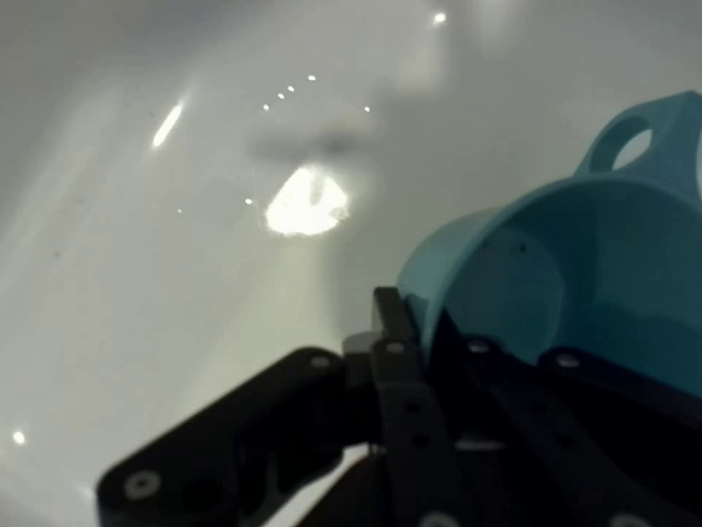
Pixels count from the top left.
From this vantage point, how far off is the surface at 624,98?
[A] 22.5 cm [B] 37.9 cm
Answer: A
What's the distance to the surface at 238,309 from the camera position?
[A] 13.2 cm [B] 25.0 cm
Answer: B
How much distance lies between the surface at 556,105 and the surface at 472,467, point to point?
[A] 8.3 cm [B] 1.7 cm [C] 3.8 cm [D] 18.0 cm
Answer: D
For this photo, is the surface at 472,467 or the surface at 610,118 closer to the camera?
[A] the surface at 610,118 [B] the surface at 472,467
Answer: B
